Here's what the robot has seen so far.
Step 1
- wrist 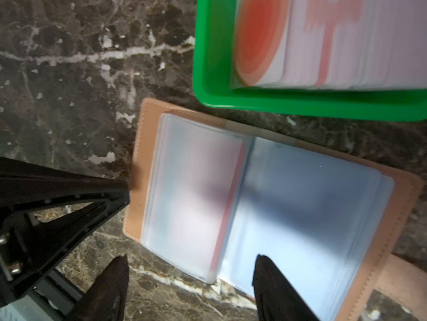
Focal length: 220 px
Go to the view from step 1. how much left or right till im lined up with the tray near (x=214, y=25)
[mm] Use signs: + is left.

-12

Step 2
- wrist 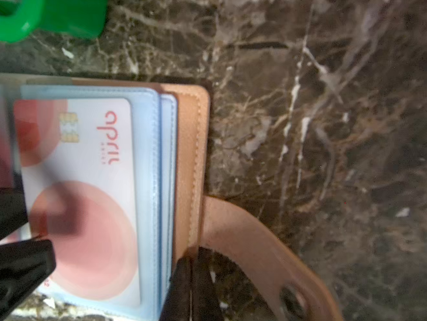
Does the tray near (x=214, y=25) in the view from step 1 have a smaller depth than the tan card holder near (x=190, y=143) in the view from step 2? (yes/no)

no

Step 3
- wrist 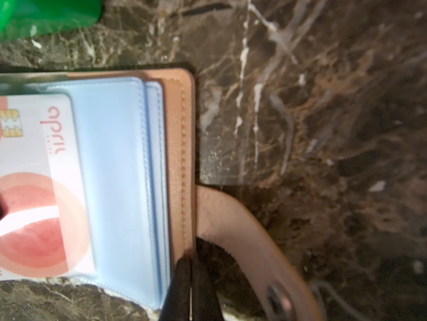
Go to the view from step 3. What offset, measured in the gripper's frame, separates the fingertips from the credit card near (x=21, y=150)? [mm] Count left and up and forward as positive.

69, 46, 15

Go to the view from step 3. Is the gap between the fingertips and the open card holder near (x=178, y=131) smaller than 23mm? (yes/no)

no

